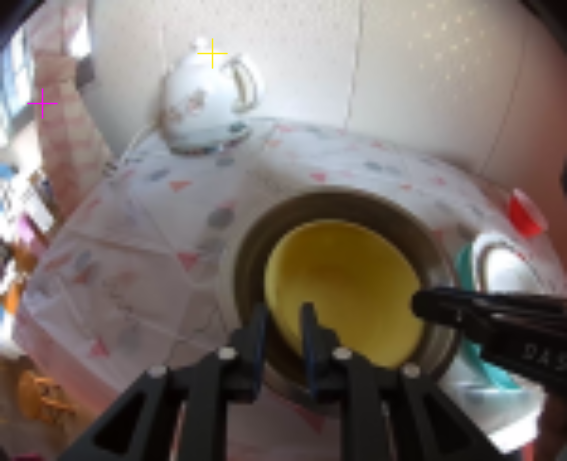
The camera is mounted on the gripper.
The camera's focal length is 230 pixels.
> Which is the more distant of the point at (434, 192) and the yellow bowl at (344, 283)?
point at (434, 192)
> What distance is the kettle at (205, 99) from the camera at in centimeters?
27.6
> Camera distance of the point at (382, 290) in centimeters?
15.9
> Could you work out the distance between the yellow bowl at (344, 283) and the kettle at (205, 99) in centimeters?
30.2
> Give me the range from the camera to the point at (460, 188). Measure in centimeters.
32.6
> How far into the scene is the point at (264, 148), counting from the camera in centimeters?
34.6
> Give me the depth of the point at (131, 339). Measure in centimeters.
14.1
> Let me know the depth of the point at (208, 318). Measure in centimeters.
16.2
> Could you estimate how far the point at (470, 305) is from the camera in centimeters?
8.2
